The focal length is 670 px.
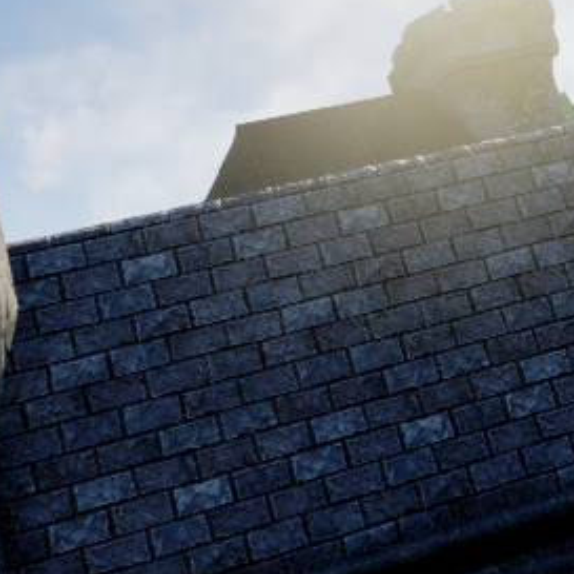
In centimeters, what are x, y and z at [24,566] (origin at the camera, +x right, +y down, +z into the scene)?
(-155, 165, 398)

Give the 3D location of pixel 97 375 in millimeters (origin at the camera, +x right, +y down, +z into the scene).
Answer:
(-1200, 558, 4257)

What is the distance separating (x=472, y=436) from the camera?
449 centimetres

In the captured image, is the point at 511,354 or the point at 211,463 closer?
the point at 211,463

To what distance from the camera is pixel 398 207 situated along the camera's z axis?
187 inches

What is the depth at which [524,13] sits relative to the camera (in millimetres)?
38124

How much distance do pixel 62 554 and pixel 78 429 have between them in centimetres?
72

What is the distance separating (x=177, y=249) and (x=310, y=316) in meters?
0.99

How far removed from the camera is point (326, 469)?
14.2 feet

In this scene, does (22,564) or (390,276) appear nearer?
(22,564)

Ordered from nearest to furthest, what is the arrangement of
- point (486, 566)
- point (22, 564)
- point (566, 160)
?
point (22, 564) < point (486, 566) < point (566, 160)

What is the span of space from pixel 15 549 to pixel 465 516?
279cm

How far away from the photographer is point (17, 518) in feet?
13.2

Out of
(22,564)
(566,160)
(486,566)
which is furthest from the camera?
(566,160)

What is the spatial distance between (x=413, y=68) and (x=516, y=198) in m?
38.6

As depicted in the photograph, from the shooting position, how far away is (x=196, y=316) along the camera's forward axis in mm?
4415

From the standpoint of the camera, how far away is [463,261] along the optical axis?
4735 millimetres

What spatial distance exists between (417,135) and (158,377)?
34947 mm

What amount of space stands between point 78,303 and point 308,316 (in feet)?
4.92

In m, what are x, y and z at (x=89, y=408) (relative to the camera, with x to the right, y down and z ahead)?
(-1.24, 0.76, 4.21)

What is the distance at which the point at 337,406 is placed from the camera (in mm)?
4414

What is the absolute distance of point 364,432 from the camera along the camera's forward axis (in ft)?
14.4
